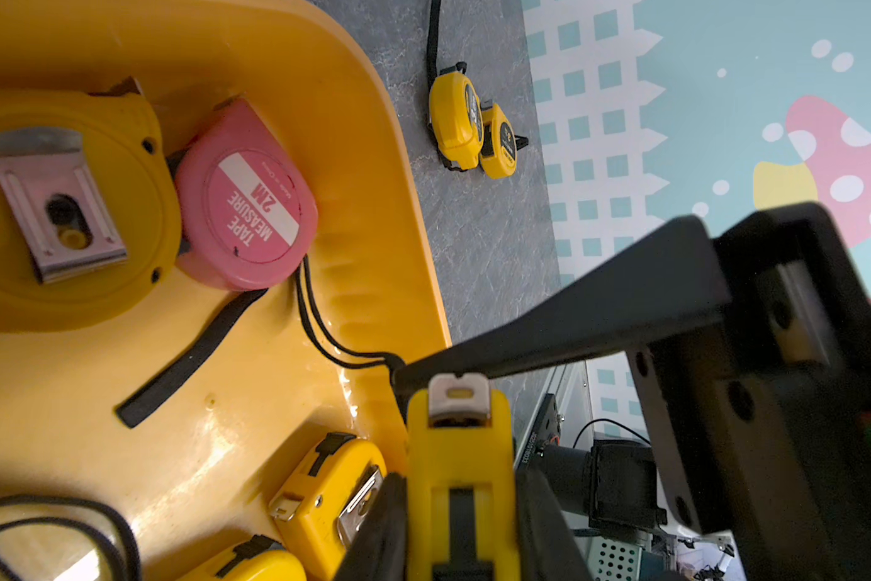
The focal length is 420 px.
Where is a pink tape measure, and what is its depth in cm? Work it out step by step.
Position in the image: (249, 214)
Edge pixels: (188, 243), (293, 164)
Apparent span = sqrt((293 - 188)^2 + (243 - 164)^2) = 131 px
Physical span ≈ 5.3 cm
Distance = focal length * physical span / apparent span = 420 * 5.3 / 131 = 17.0 cm
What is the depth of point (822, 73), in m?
0.50
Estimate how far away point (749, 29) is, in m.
0.51
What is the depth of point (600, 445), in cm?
45.6
